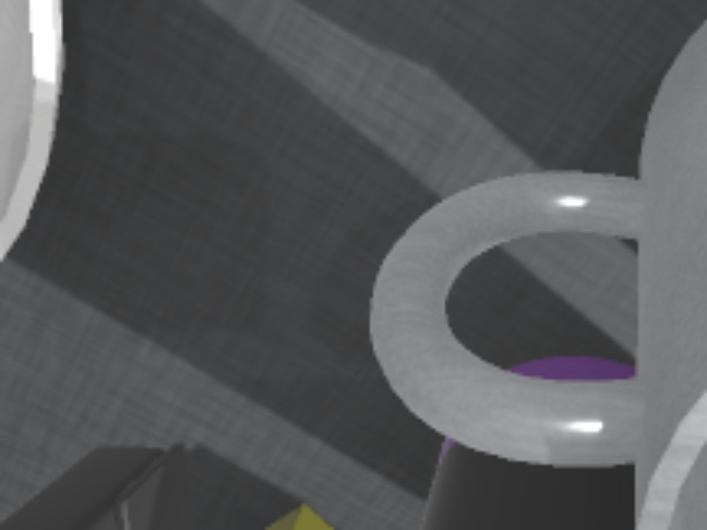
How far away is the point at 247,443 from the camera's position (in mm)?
241

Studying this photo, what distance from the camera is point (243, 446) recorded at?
0.792ft

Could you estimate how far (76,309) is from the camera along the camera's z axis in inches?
9.17

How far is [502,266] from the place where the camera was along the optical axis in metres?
0.20

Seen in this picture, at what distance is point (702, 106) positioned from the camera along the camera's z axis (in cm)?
13.9

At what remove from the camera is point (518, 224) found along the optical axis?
15.9 cm

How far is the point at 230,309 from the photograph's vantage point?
223 millimetres

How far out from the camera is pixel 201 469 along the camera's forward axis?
0.25m

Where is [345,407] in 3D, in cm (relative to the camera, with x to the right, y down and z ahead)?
(-0.1, 3.2, 22.9)

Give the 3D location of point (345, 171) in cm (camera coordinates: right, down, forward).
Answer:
(0.0, -1.8, 20.0)

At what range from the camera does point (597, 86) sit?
7.04 inches
